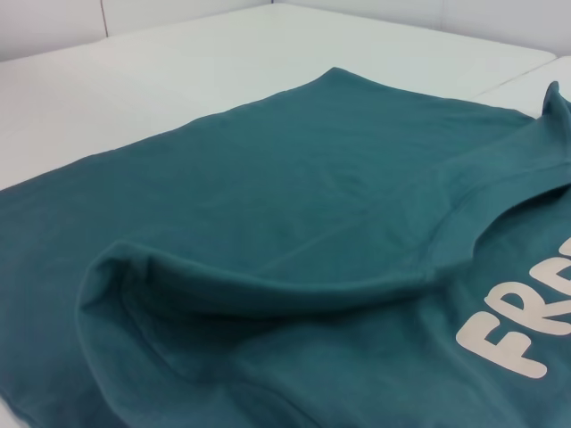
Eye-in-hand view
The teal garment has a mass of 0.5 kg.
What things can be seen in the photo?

A teal garment with pale lettering lies partly folded on a white surface.

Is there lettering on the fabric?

Yes, there is.

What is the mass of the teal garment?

The teal garment has a mass of 0.5 kg.

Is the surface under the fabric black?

No, it's white.

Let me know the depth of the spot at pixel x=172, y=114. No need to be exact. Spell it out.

sixty-one centimetres

